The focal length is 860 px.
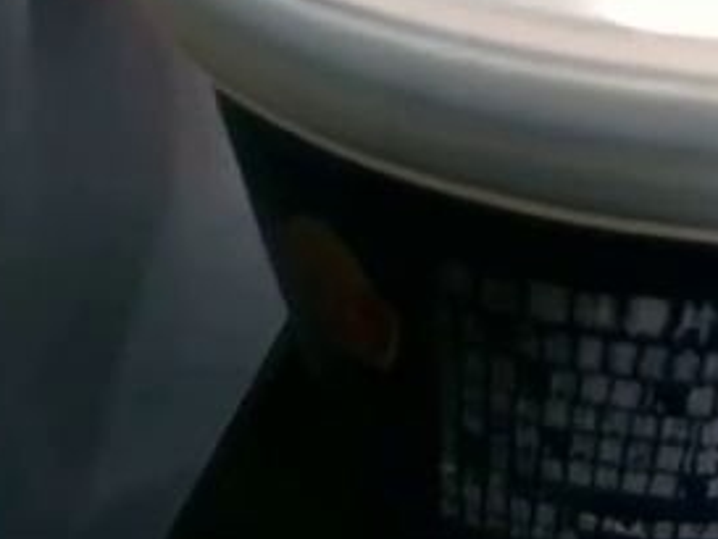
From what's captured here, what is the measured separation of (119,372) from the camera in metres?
0.280

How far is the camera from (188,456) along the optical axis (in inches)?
10.16

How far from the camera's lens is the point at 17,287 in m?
0.307

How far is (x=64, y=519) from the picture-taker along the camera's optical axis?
25.1cm

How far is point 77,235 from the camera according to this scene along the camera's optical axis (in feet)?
1.054

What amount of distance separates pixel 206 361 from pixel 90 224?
0.079 metres

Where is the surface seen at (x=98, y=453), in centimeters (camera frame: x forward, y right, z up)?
(26.2, -7.2, -5.2)

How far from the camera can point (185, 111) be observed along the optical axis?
0.363 m

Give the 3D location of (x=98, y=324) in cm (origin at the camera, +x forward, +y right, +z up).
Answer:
(29.3, -8.1, -1.7)

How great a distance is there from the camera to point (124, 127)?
0.359 metres

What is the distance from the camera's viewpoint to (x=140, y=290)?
0.300 metres

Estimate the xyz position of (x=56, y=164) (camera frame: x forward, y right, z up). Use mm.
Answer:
(348, -112, 40)

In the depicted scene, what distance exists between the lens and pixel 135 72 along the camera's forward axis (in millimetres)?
383

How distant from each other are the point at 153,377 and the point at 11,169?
0.120 meters

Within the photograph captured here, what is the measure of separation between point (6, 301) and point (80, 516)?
87 mm
